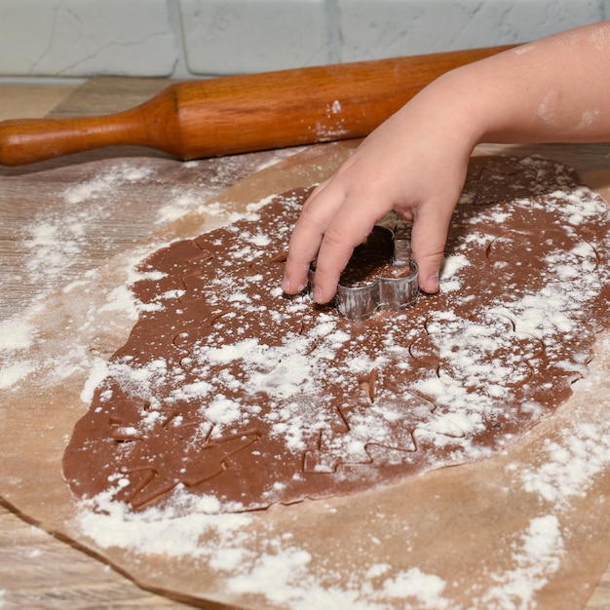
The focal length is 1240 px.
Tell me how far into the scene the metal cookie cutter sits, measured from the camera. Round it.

52 cm

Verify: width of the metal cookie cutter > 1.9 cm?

Yes

